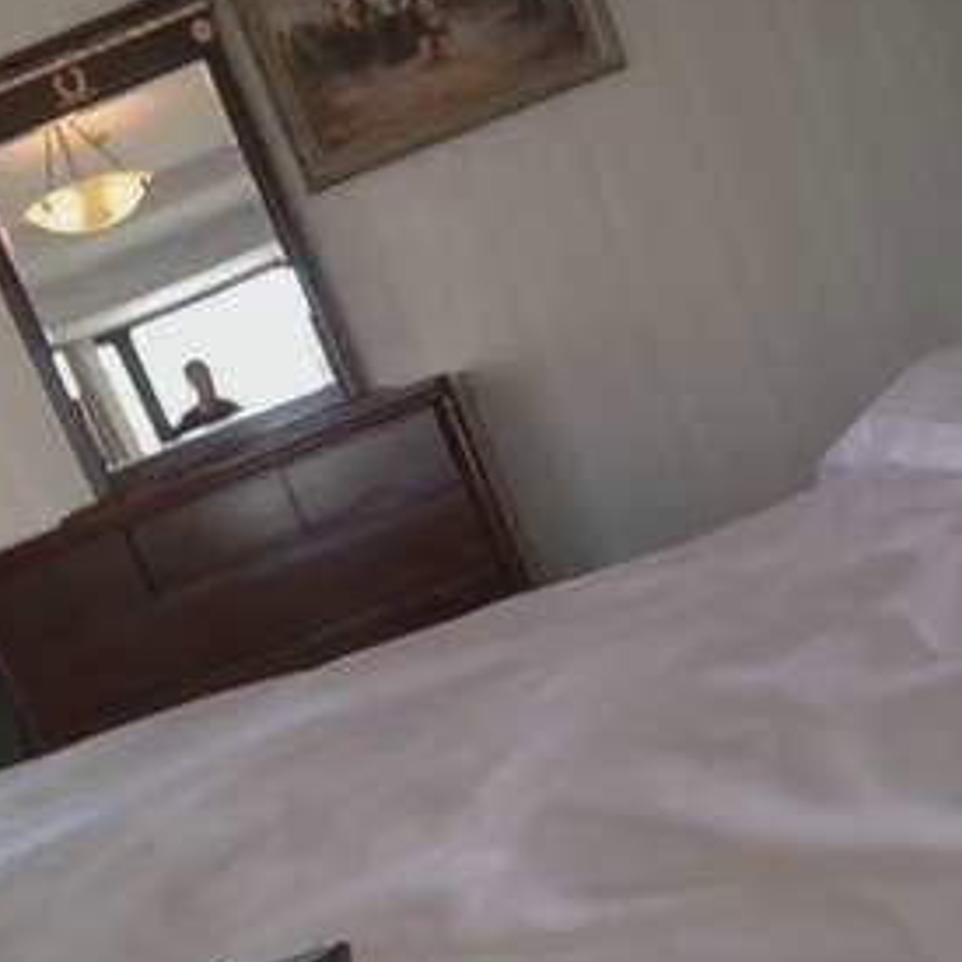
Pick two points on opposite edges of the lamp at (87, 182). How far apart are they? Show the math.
Actual size: about 22.7 cm
Edges: (47, 172), (145, 198)
Size in pixels = sqrt((145 - 47)^2 + (198 - 172)^2) = 101 px
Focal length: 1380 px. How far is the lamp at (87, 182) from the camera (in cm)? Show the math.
Distance = focal length * actual size / size in pixels = 1380 * 22.7 / 101 = 310.2 cm
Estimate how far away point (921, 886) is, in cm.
49.3
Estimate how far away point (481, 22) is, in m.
3.11
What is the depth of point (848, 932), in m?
0.48
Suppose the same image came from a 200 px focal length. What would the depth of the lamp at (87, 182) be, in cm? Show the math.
Distance = focal length * actual size / size in pixels = 200 * 22.7 / 101 = 45.0 cm
